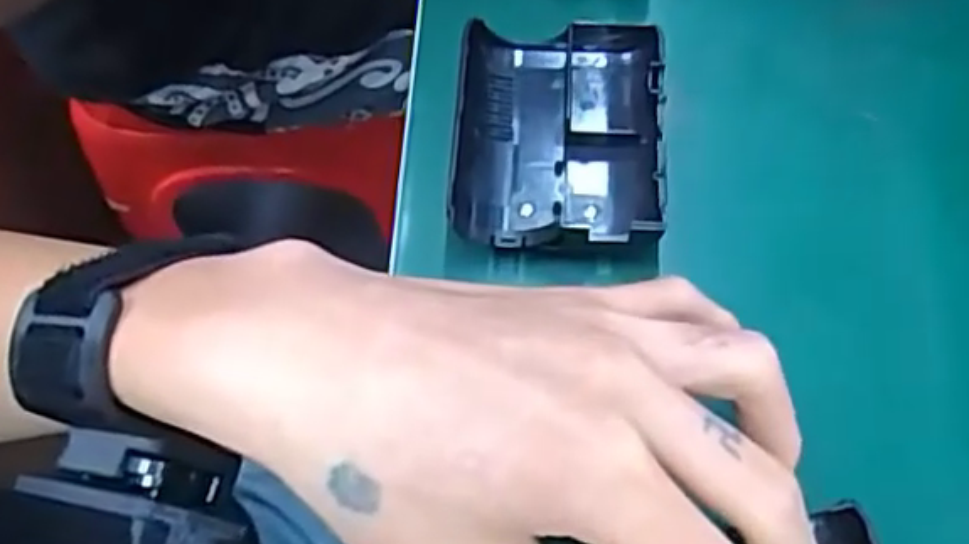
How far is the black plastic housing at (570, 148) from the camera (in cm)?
32.6
